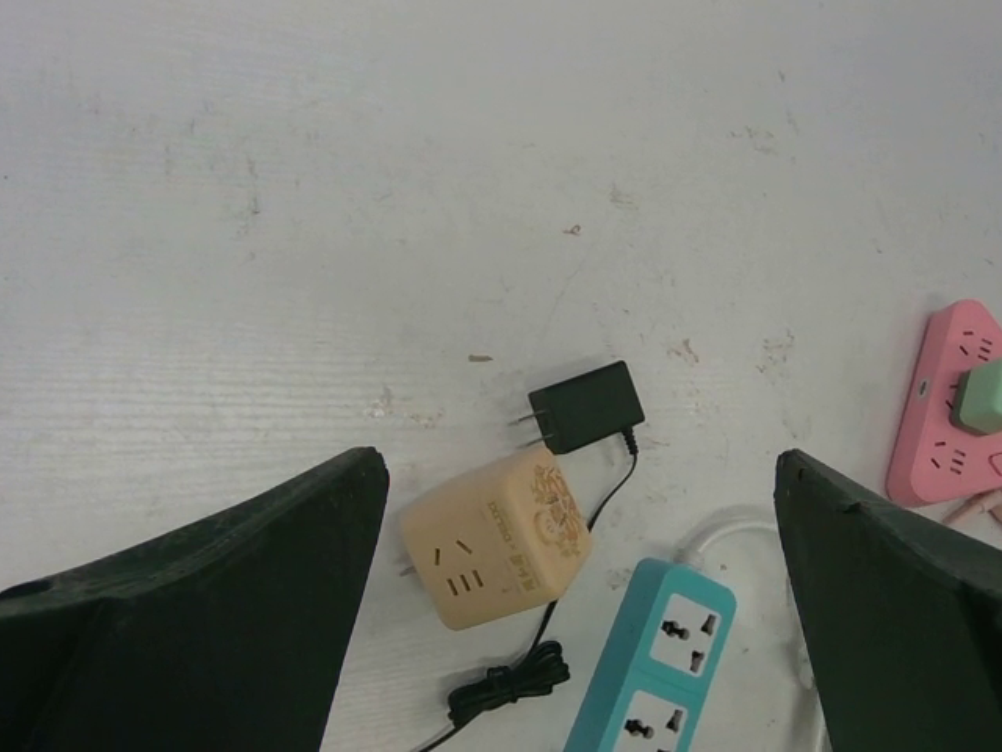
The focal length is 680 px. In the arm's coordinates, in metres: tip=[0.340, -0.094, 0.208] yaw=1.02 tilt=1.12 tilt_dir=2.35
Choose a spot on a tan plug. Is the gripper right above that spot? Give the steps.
Tan plug: at (495, 536)
Going straight down, the gripper lands at: (408, 481)
Error right in the image ≈ 0.022 m
Error up in the image ≈ -0.023 m
Image right, in the arm's axes = (cos(yaw), sin(yaw)) = (cos(1.02), sin(1.02)) = (0.523, 0.852)
Image up, in the arm's axes = (-sin(yaw), cos(yaw)) = (-0.852, 0.523)
Move = error right × image right + error up × image up = 0.022 × (0.523, 0.852) + (-0.023) × (-0.852, 0.523) = (0.031, 0.007) m
Target = tip + move = (0.340, -0.094) + (0.031, 0.007) = (0.371, -0.087) m
Length of the move = √(0.031² + 0.007²) = 0.032 m
Lined up (within 0.02 m)? 0.032 ≥ 0.02, so no
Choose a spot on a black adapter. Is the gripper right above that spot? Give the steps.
Black adapter: at (587, 408)
Going straight down, the gripper lands at: (408, 481)
Error right in the image ≈ 0.082 m
Error up in the image ≈ 0.039 m
Image right, in the arm's axes = (cos(yaw), sin(yaw)) = (cos(1.02), sin(1.02)) = (0.523, 0.852)
Image up, in the arm's axes = (-sin(yaw), cos(yaw)) = (-0.852, 0.523)
Move = error right × image right + error up × image up = 0.082 × (0.523, 0.852) + 0.039 × (-0.852, 0.523) = (0.010, 0.090) m
Target = tip + move = (0.340, -0.094) + (0.010, 0.090) = (0.350, -0.004) m
Length of the move = √(0.010² + 0.090²) = 0.091 m
Lined up (within 0.02 m)? 0.091 ≥ 0.02, so no
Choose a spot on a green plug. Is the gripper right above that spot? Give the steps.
Green plug: at (998, 387)
Going straight down, the gripper lands at: (408, 481)
Error right in the image ≈ 0.326 m
Error up in the image ≈ 0.062 m
Image right, in the arm's axes = (cos(yaw), sin(yaw)) = (cos(1.02), sin(1.02)) = (0.523, 0.852)
Image up, in the arm's axes = (-sin(yaw), cos(yaw)) = (-0.852, 0.523)
Move = error right × image right + error up × image up = 0.326 × (0.523, 0.852) + 0.062 × (-0.852, 0.523) = (0.118, 0.310) m
Target = tip + move = (0.340, -0.094) + (0.118, 0.310) = (0.458, 0.216) m
Length of the move = √(0.118² + 0.310²) = 0.332 m
Lined up (within 0.02 m)? 0.332 ≥ 0.02, so no
